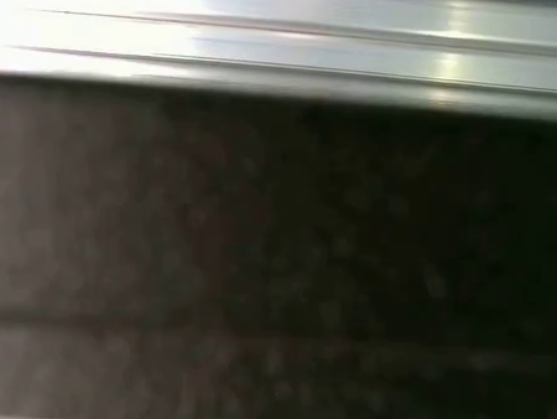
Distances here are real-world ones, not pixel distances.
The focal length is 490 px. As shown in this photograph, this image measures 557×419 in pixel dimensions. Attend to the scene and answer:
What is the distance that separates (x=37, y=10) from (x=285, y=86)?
0.326 feet

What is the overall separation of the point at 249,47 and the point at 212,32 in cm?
1.5

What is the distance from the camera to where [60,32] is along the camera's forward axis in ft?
0.587

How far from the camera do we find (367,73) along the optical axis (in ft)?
0.612

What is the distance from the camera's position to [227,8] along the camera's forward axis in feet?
0.604

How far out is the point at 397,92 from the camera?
18.8 cm

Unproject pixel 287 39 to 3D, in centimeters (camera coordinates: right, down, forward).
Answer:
(0.3, -6.5, 18.5)

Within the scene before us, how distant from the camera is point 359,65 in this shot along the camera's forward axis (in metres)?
0.186

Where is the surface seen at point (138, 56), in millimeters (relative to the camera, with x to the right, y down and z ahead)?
(-54, -58, 181)

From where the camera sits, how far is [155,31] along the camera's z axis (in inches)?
7.16

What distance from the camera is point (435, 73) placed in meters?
0.188

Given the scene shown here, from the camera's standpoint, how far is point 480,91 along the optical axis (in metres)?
0.190

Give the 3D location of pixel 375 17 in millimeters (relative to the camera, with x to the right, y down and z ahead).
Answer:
(37, -74, 188)

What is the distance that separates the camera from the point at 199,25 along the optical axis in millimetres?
183

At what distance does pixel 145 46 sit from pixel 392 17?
9.6 cm
